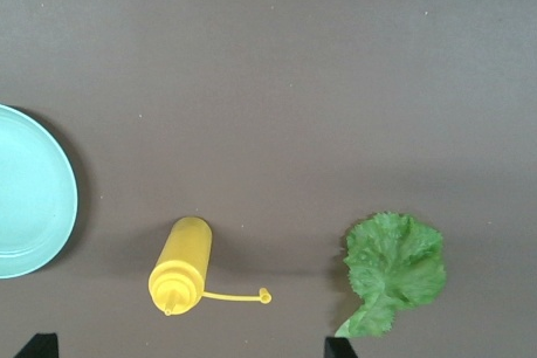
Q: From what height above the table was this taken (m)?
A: It's 0.492 metres up.
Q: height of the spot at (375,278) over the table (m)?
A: Its height is 0.017 metres.
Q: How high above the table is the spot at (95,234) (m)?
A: Its height is 0.000 metres.
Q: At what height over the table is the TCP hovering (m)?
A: The tips are 0.346 metres up.
